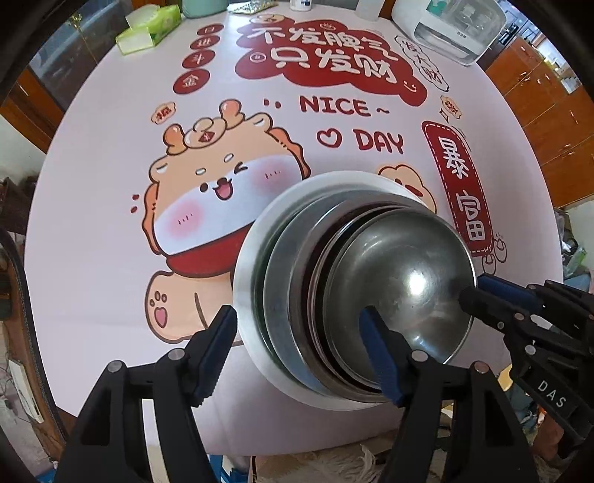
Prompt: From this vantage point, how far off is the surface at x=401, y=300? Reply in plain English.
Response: Seen from the camera, the surface at x=401, y=300 lies at a depth of 130 millimeters.

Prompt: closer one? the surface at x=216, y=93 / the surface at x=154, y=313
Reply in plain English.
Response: Of the surface at x=216, y=93 and the surface at x=154, y=313, the lower depth value goes to the surface at x=154, y=313.

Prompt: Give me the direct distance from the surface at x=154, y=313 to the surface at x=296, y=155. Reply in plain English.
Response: Measured in 3D, the distance from the surface at x=154, y=313 to the surface at x=296, y=155 is 215 millimeters.

